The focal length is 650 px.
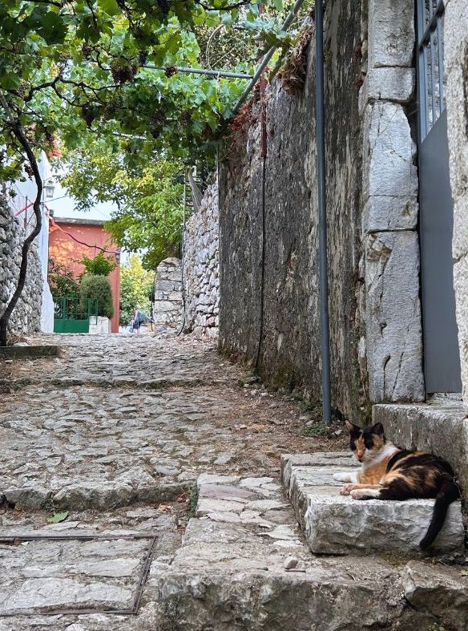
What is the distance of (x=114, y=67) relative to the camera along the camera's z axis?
647 centimetres

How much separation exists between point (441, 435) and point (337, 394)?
2.06m

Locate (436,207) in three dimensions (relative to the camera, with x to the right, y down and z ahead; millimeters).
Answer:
(1113, -595, 3545)

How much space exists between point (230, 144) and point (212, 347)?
317 centimetres

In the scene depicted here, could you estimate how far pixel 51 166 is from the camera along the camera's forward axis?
68.9ft

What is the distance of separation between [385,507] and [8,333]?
27.2ft

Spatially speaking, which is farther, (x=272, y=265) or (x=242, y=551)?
(x=272, y=265)

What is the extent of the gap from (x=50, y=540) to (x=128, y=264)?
3827cm

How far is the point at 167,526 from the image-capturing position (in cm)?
376

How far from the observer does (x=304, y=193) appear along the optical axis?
19.1ft

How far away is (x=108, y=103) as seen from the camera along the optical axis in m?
7.02

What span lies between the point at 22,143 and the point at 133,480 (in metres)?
5.07

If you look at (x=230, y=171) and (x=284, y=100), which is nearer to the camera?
(x=284, y=100)

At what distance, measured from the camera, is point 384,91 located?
13.0 feet

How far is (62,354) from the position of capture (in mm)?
9594

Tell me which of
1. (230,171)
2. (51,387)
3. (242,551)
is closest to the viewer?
(242,551)

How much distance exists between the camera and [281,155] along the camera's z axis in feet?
22.0

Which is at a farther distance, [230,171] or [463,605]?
[230,171]

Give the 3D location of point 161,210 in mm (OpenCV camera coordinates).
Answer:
(-1851, -2682, 16682)

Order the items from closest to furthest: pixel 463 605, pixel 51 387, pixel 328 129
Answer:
pixel 463 605 → pixel 328 129 → pixel 51 387

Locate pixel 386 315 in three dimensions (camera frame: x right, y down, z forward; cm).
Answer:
(92, 0, 387)

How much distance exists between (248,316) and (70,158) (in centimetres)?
1538

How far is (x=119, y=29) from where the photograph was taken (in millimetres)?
6959
